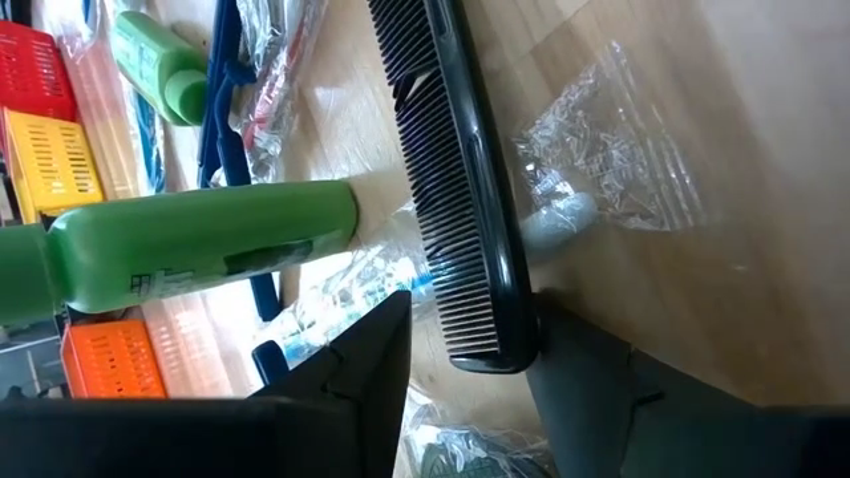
Q1. In this picture, the green bottle located at (130, 251) is left of the gripper or right? Tell me briefly.
A1. Looks like left.

Q2. I'd like to know the vertical offset, gripper frame, from my fingers' line to the small black comb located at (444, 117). Round it. Answer in a sentence.
A2. It's 2 in up.

Q3. Based on the wrist camera image, which vertical direction must the end effector shift to point directly at the green bottle located at (130, 251)? Answer in a sentence.
A3. Nudge it up.

